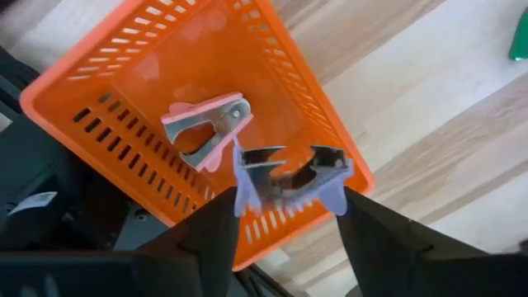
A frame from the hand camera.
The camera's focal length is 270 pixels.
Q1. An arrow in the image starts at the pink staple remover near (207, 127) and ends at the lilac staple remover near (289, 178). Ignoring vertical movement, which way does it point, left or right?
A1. right

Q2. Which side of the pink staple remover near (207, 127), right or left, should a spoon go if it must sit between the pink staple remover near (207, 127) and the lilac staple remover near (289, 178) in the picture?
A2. right

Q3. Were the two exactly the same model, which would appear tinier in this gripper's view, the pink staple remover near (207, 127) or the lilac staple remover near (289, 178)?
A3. the pink staple remover

